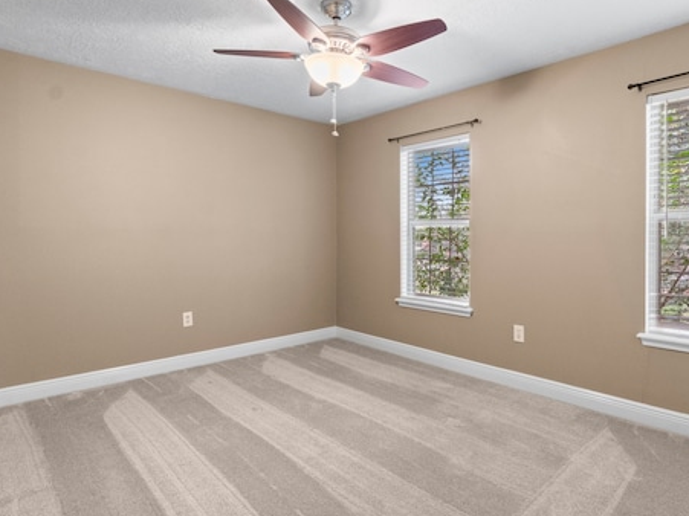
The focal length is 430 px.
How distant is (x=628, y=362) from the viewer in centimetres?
262

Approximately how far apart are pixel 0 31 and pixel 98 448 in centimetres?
250

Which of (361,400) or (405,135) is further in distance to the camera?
(405,135)

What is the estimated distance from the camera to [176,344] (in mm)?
3793

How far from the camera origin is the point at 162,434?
2.58 m

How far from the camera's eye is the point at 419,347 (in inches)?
156

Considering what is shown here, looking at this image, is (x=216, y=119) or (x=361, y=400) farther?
(x=216, y=119)

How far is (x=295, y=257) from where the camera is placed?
14.8 ft

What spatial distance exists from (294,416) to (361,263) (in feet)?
6.65

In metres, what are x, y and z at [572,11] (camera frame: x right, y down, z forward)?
(1.24, -1.34, 2.23)

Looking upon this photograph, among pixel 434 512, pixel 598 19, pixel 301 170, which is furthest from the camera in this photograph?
pixel 301 170

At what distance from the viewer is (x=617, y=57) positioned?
258cm

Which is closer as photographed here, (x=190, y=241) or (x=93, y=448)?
(x=93, y=448)

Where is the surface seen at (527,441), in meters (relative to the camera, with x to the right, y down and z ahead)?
(1.03, 1.02, 2.38)

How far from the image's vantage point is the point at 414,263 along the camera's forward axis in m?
4.16

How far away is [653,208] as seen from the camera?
2.51 metres

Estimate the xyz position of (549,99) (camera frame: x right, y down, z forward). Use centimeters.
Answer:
(146, -112, 294)

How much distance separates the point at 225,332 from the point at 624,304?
10.5 feet

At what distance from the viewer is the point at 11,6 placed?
7.86 ft

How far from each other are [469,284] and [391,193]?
1.20 meters

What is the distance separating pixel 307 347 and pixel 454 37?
3.10 m

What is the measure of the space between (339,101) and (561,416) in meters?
3.03

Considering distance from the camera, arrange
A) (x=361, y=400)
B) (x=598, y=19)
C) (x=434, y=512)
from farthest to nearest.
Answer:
(x=361, y=400) > (x=598, y=19) > (x=434, y=512)
